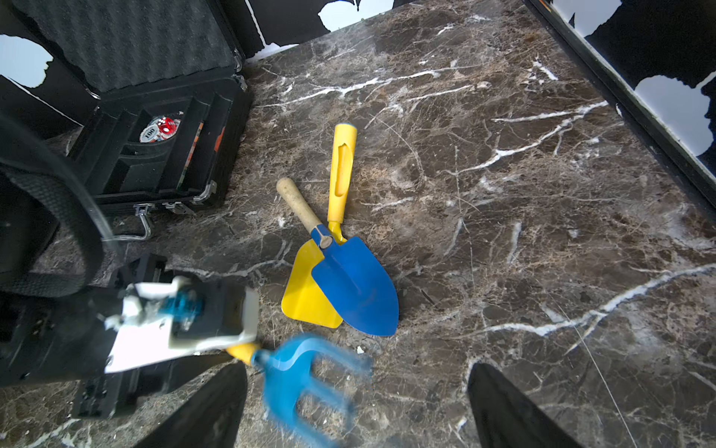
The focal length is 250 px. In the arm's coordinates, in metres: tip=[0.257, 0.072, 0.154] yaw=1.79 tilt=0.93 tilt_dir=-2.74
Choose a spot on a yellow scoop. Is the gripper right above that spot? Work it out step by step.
Yellow scoop: pixel (307, 305)
Where the gripper would land: (395, 364)
Gap right in the picture ≈ -0.086 m
Gap up in the picture ≈ 0.050 m
Picture right, in the arm's axes = (cos(yaw), sin(yaw)) = (cos(1.79), sin(1.79)) = (-0.217, 0.976)
Picture up, in the arm's axes = (-sin(yaw), cos(yaw)) = (-0.976, -0.217)
Move = gap right * picture right + gap up * picture up = -0.086 * (-0.217, 0.976) + 0.050 * (-0.976, -0.217) = (-0.030, -0.095) m
New position = tip + move = (0.257, 0.072) + (-0.030, -0.095) = (0.227, -0.023) m
Length of the move = sqrt((-0.030)^2 + (-0.095)^2) = 0.100 m
Lined up (within 0.02 m)? 0.100 >= 0.02, so no
